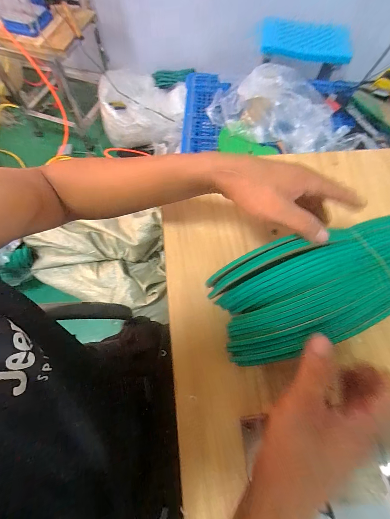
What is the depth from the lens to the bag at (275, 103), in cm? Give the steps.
Edge pixels: (231, 87), (359, 143)
Physical size parallel to the image plane: about 43.6 cm
Apparent size = sqrt((359 - 231)^2 + (143 - 87)^2) = 140 px
Focal length: about 230 px
Distance from the camera = focal length * physical size / apparent size = 230 * 43.6 / 140 = 71.6 cm
